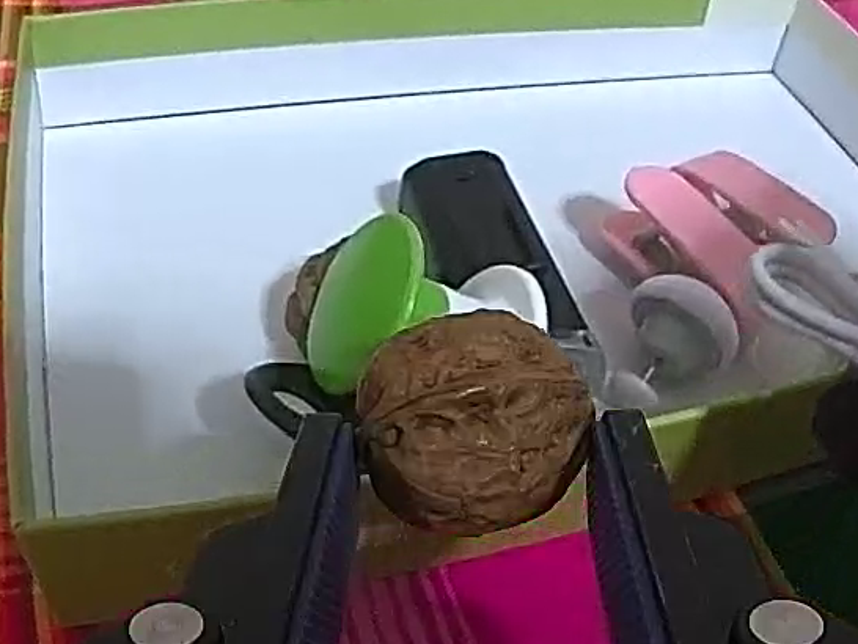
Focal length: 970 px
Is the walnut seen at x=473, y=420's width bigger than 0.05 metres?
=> no
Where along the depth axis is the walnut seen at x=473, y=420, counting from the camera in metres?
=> roughly 0.112 metres
